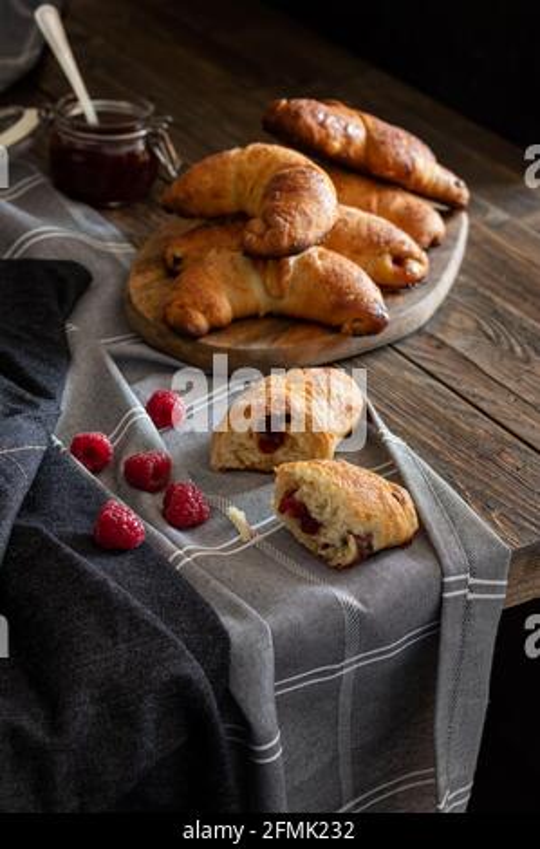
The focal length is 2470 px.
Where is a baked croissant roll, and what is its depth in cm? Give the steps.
Location: (342, 239)
Edge pixels: (170, 241), (425, 253)
Size in pixels = sqrt((425 - 170)^2 + (253 - 241)^2) = 255 px
Real size: about 13.7 cm
Depth = focal length * real size / size in pixels = 2470 * 13.7 / 255 = 132.7 cm
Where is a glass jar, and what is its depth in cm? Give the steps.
Location: (109, 150)
Edge pixels: (49, 147), (176, 154)
Size in pixels = sqrt((176 - 49)^2 + (154 - 147)^2) = 127 px
Real size: about 7.4 cm
Depth = focal length * real size / size in pixels = 2470 * 7.4 / 127 = 143.9 cm
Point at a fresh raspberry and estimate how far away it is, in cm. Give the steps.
Location: (118, 528)
Edge pixels: (100, 510), (139, 544)
Size in pixels = sqrt((139 - 100)^2 + (544 - 510)^2) = 52 px
Real size: about 2.4 cm
Depth = focal length * real size / size in pixels = 2470 * 2.4 / 52 = 114.0 cm
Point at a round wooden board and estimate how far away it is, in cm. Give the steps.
Location: (282, 331)
Edge pixels: (130, 324), (441, 302)
Size in pixels = sqrt((441 - 130)^2 + (324 - 302)^2) = 312 px
Real size: about 16.4 cm
Depth = focal length * real size / size in pixels = 2470 * 16.4 / 312 = 129.8 cm
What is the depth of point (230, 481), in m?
1.207
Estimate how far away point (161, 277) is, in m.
1.347
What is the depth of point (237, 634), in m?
1.110
